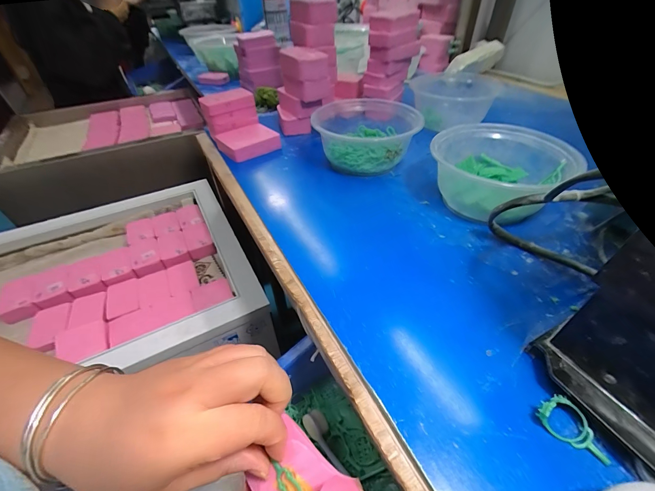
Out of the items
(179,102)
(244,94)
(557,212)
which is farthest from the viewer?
(179,102)

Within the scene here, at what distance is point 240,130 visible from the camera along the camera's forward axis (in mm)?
449

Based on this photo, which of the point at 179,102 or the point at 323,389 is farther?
the point at 179,102

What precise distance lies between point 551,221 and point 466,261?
119 mm

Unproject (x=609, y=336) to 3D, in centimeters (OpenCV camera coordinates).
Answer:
(15.2, 4.9, 16.0)

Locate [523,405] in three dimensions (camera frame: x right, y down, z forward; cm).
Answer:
(11.9, 9.8, 18.1)

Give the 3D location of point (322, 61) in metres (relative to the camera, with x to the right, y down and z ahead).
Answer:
(-0.007, -0.251, 0.406)

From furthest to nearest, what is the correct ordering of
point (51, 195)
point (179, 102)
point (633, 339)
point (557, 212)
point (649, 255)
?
point (179, 102) > point (51, 195) > point (557, 212) > point (633, 339) > point (649, 255)

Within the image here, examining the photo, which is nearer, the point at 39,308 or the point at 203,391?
the point at 203,391

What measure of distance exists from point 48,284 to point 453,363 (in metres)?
0.594

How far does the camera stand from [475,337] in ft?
0.703

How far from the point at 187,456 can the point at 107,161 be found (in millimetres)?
769

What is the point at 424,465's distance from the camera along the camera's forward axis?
0.532 ft

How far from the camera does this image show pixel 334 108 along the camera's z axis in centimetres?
40.9

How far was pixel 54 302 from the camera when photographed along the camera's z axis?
18.34 inches

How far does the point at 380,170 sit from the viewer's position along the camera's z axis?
0.373 m

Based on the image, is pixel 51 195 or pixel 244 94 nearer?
pixel 244 94

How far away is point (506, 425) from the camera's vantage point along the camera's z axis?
6.84 inches

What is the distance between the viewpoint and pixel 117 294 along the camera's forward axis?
488 mm

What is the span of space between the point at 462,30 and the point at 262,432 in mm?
855

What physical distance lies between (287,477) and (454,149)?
346 millimetres

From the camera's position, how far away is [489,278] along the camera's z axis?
0.255 metres

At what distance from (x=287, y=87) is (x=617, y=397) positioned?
498 mm
